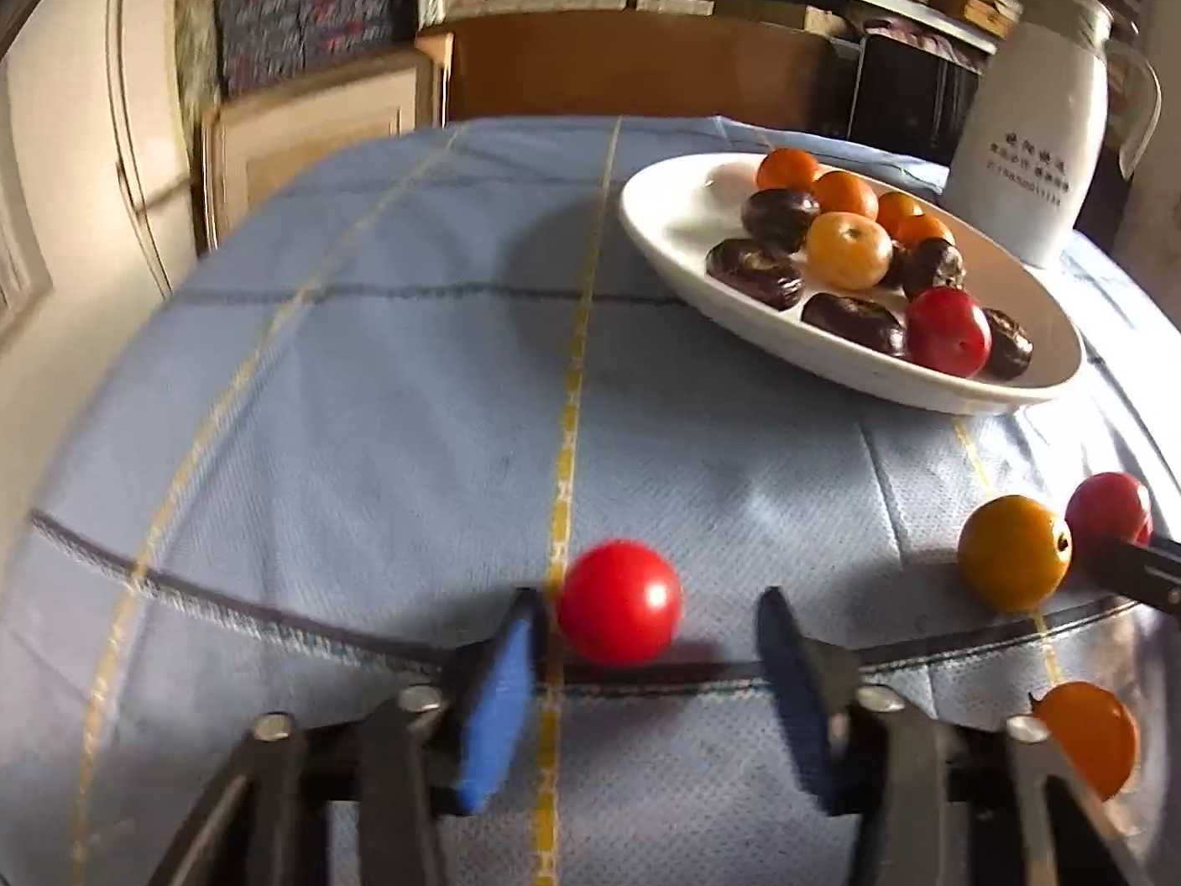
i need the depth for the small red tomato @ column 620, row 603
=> Around 11 centimetres
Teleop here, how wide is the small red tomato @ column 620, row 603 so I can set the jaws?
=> Around 3 centimetres
